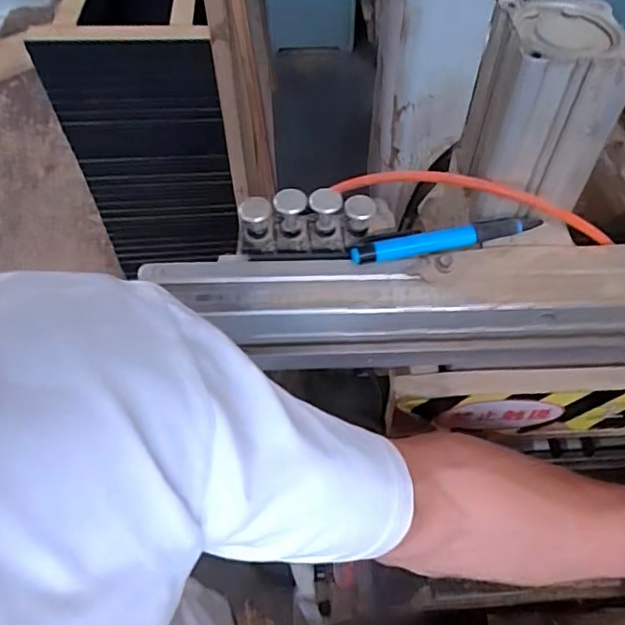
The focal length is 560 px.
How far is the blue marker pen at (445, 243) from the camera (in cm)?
35.1
